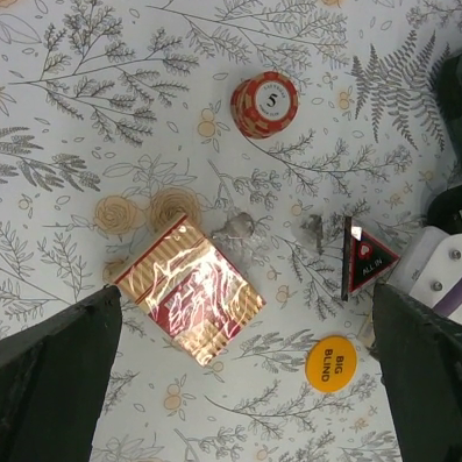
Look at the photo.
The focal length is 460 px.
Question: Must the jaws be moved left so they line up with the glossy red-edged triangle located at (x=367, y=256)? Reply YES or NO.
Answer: NO

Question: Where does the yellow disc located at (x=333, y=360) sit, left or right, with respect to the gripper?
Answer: right

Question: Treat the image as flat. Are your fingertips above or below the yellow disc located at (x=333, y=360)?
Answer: above

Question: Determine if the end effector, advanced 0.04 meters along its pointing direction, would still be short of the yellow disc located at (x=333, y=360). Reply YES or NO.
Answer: YES

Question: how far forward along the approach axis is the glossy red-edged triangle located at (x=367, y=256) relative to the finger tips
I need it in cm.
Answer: 15.5

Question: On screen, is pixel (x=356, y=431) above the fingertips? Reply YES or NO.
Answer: NO

